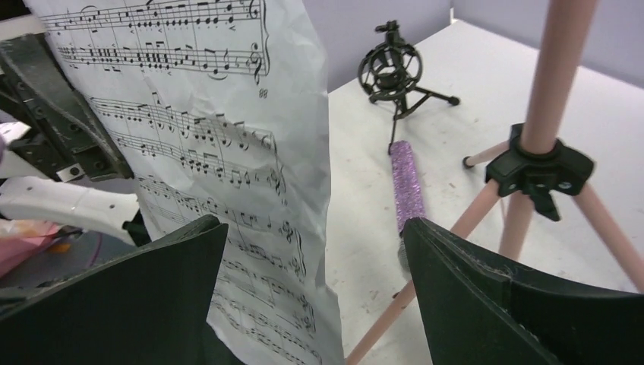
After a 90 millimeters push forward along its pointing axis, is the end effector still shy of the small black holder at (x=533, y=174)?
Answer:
No.
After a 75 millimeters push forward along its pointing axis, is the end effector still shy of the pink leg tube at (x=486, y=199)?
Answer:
No.
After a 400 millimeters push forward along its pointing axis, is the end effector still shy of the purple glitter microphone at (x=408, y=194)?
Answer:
No.
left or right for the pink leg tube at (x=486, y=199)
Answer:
Right.
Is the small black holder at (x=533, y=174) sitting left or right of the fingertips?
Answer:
Right.
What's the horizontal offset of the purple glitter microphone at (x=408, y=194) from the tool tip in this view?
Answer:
Right: 137 millimeters.
